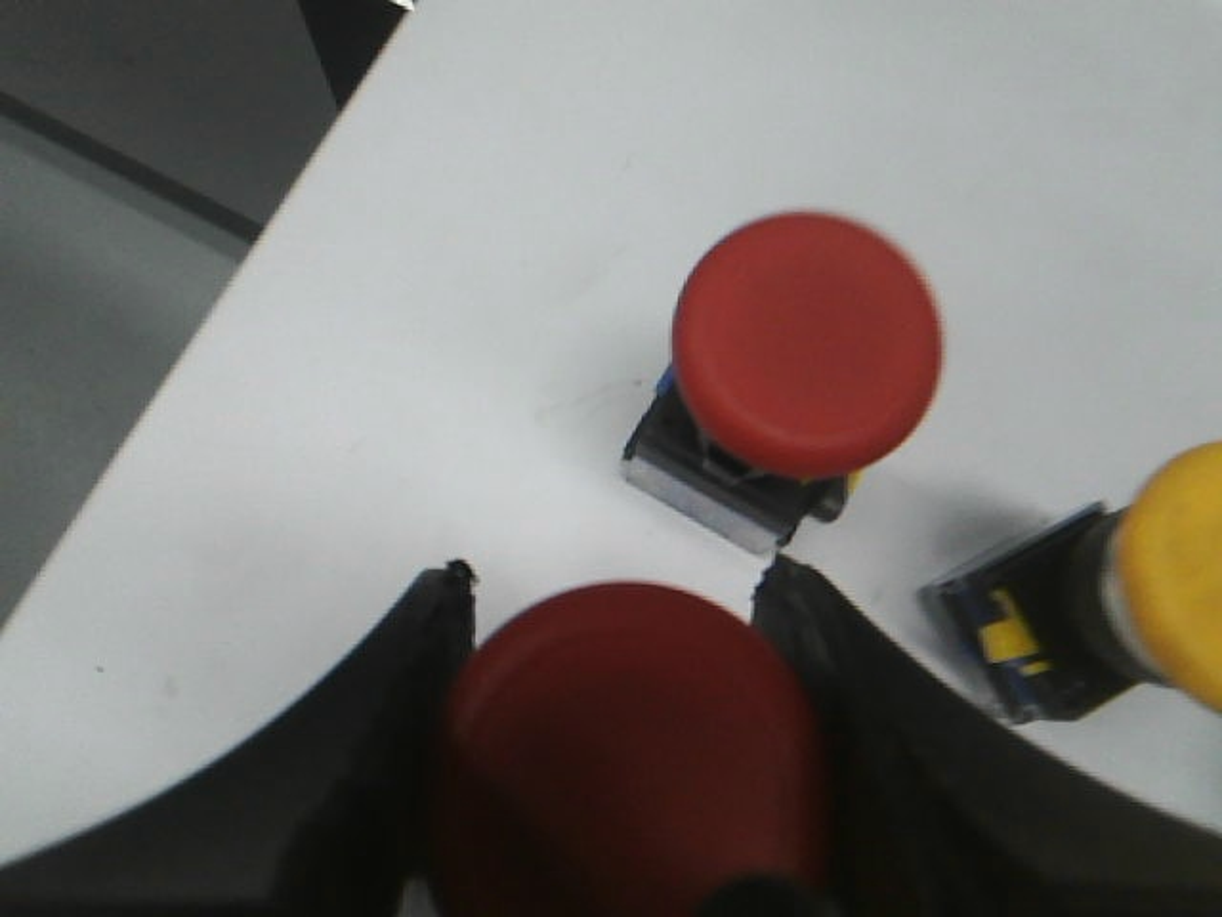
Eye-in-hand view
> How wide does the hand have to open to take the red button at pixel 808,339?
roughly 3.8 cm
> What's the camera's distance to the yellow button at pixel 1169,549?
roughly 12.6 cm
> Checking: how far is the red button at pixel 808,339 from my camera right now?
roughly 13.1 cm
